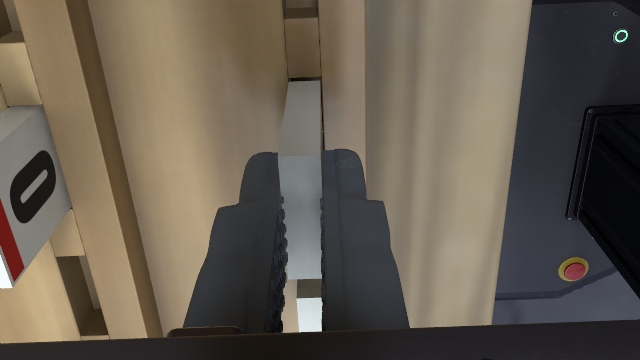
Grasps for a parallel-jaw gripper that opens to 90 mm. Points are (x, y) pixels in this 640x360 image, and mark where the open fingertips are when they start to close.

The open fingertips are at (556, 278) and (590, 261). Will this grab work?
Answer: Yes

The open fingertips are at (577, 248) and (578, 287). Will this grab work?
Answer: Yes

